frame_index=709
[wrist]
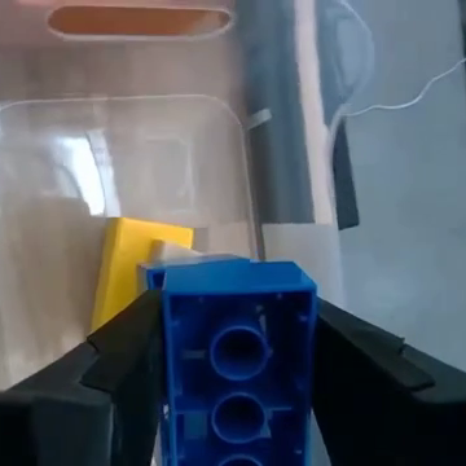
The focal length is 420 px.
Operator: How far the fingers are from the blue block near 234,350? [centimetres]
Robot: 2
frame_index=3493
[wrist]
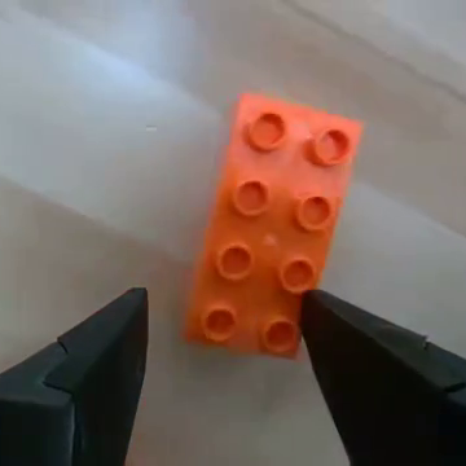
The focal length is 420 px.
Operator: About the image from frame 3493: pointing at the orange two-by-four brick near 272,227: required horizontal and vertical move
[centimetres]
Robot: right by 1 / up by 2
